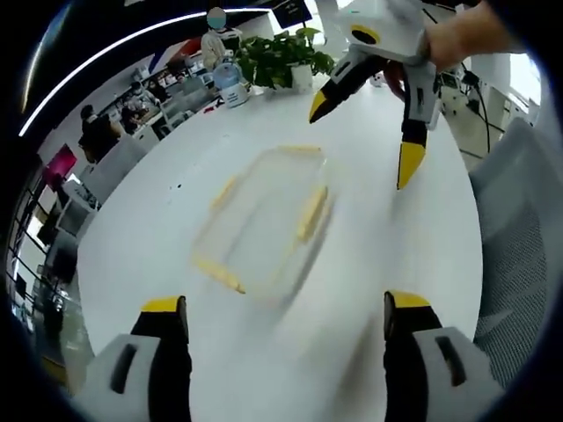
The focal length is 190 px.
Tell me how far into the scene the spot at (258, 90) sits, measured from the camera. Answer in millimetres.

763

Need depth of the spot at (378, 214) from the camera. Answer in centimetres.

22.4

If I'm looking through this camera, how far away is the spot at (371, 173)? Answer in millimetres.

271

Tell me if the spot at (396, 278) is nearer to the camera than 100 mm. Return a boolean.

False

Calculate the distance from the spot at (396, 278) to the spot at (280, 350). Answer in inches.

5.7

